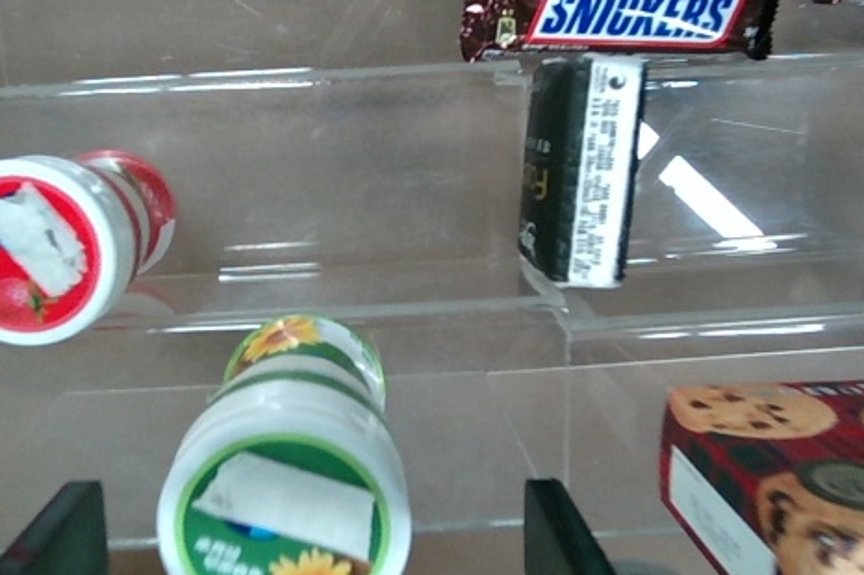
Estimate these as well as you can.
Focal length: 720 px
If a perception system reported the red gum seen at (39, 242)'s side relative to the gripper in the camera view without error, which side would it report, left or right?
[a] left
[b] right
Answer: [a] left
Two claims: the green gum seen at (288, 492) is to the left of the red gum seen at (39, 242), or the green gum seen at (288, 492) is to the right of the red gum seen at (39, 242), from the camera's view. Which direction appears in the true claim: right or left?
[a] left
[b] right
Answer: [b] right
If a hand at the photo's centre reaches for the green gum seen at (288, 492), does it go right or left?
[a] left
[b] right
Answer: [a] left
